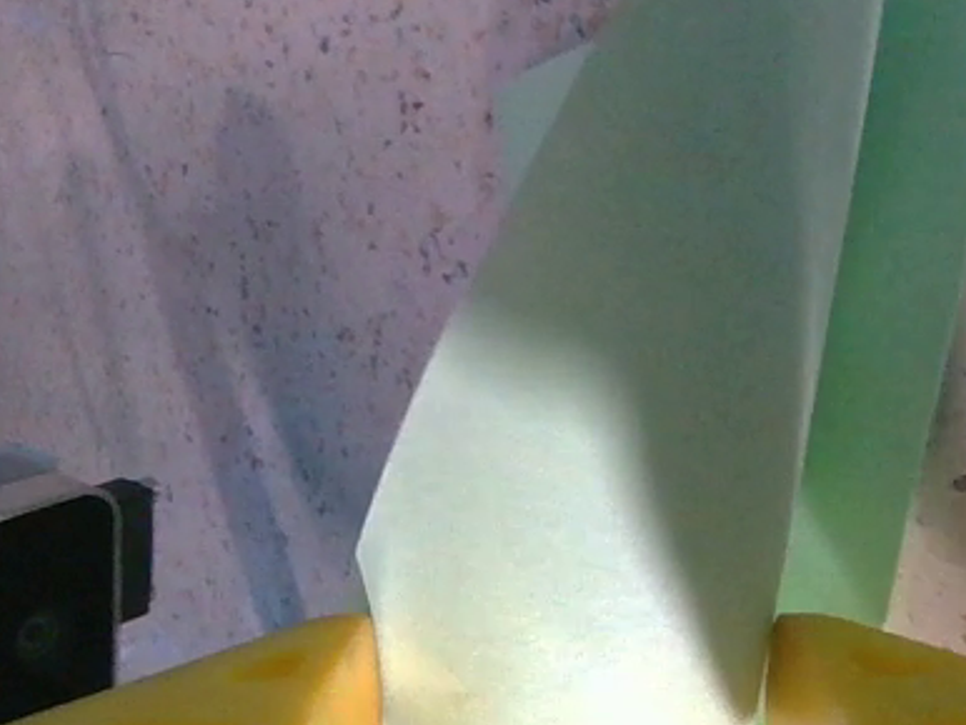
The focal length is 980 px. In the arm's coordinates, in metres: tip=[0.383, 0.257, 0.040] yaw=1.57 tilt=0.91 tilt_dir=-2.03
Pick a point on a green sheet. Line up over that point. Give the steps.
Green sheet: pixel (584, 543)
Going straight down, the gripper lands at: (571, 666)
Error right in the image ≈ 0.006 m
Error up in the image ≈ 0.015 m
Image right, in the arm's axes = (cos(yaw), sin(yaw)) = (cos(1.57), sin(1.57)) = (0.001, 1.000)
Image up, in the arm's axes = (-sin(yaw), cos(yaw)) = (-1.000, 0.001)
Move = error right · image right + error up · image up = 0.006 · (0.001, 1.000) + 0.015 · (-1.000, 0.001) = (-0.015, 0.006) m
Target = tip + move = (0.383, 0.257) + (-0.015, 0.006) = (0.368, 0.263) m
Distance to move = √((-0.015)² + 0.006²) = 0.016 m
Lined up before the move (within 0.02 m)? 0.016 < 0.02, so yes
